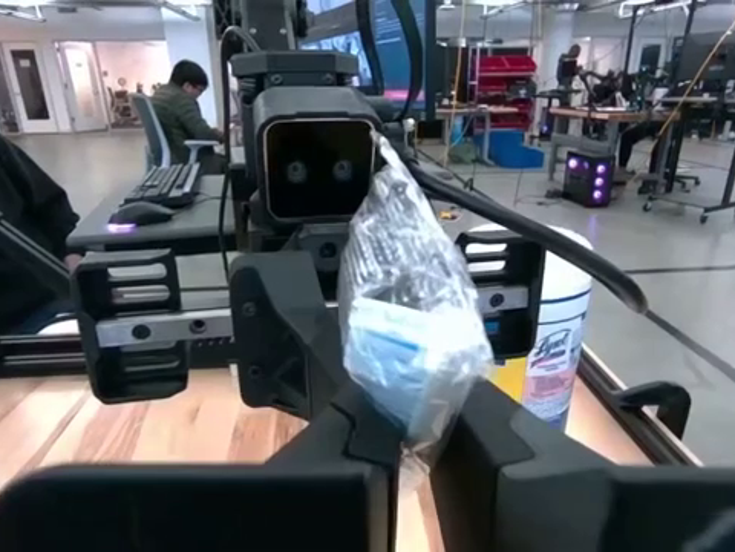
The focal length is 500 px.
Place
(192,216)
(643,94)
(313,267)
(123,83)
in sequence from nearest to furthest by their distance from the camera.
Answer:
(313,267)
(192,216)
(643,94)
(123,83)

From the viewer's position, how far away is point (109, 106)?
4.96 m

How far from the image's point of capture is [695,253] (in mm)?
3420

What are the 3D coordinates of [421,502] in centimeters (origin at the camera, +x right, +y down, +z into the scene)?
(4.6, 19.2, 42.0)

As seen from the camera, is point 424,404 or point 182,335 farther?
point 182,335

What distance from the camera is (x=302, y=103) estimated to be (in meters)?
0.20

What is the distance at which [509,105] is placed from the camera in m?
5.72

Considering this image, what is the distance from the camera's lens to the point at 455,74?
5549 mm

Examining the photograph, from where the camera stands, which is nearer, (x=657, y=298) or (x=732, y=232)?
(x=657, y=298)

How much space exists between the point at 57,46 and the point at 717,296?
18.937ft

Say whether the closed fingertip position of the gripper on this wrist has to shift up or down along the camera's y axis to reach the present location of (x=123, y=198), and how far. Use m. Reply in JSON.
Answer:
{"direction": "up", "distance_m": 0.194}

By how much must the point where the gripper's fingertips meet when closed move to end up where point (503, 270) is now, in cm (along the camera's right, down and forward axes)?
(4.8, -2.1, 10.4)

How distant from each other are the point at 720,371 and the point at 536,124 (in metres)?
4.21

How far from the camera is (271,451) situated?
1.576 feet

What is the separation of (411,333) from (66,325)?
767 mm

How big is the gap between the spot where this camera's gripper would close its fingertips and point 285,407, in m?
0.09

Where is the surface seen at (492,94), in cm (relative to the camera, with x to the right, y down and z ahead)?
(142.8, -207.6, 569.3)

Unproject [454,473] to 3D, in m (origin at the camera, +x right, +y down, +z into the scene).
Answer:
(0.013, 0.030, 0.075)

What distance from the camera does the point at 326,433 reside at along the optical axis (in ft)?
0.22

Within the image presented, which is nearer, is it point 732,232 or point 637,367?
point 637,367

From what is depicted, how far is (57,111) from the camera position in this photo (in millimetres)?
4851

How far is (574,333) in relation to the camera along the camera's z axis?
0.39 m

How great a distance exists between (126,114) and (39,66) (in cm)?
84.4

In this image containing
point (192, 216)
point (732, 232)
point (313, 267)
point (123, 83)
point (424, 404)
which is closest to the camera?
point (424, 404)

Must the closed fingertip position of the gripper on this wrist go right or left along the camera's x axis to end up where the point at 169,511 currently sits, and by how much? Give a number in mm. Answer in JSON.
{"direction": "left", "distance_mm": 24}

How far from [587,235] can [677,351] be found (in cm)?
170.9

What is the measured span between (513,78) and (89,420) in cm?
590.8
